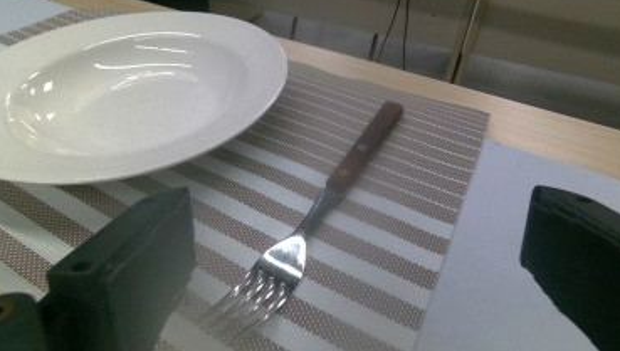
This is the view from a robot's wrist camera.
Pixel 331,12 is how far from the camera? Somewhere near 136.4cm.
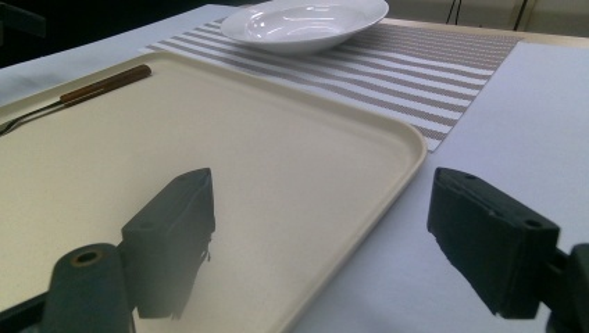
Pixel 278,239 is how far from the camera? Somewhere near 16.1cm.
